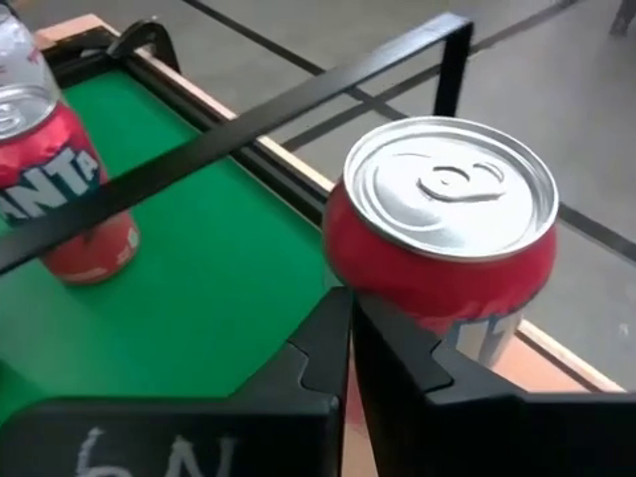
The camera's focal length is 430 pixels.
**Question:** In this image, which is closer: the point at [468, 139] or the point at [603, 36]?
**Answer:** The nearer one is the point at [468, 139].

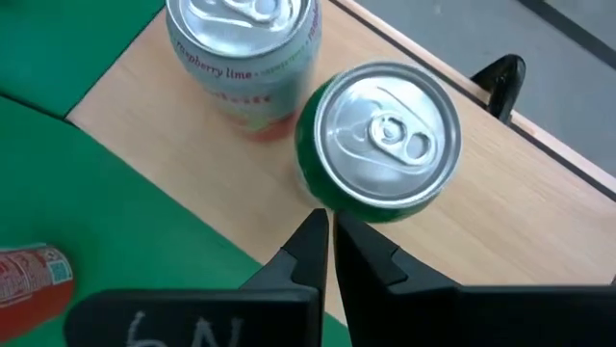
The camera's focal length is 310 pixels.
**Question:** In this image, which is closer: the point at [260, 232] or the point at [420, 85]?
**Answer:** The nearer one is the point at [420, 85].

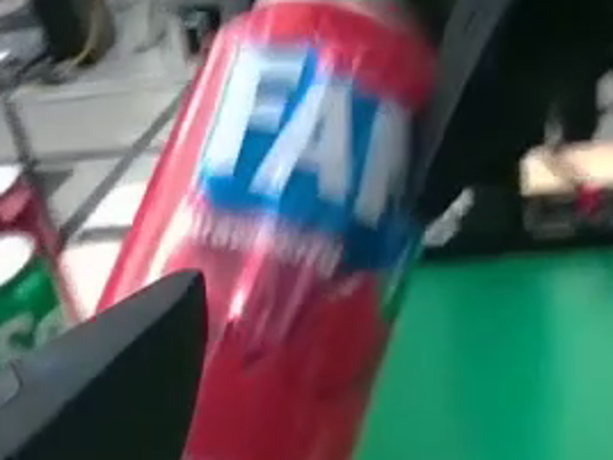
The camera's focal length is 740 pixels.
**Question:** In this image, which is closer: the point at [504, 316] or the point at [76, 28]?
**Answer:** The nearer one is the point at [504, 316].

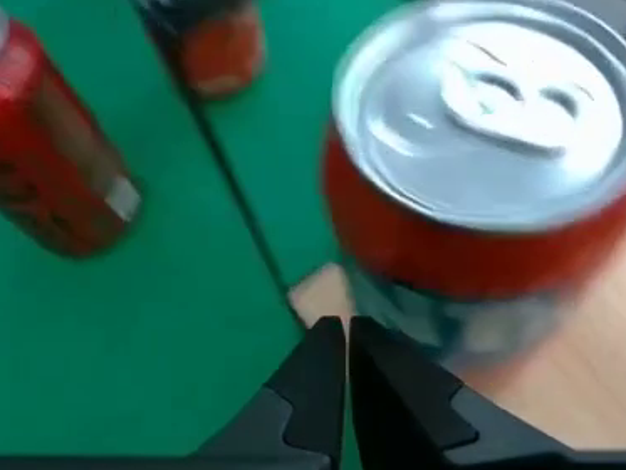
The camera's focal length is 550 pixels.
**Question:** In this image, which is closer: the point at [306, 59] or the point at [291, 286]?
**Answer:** The nearer one is the point at [291, 286].

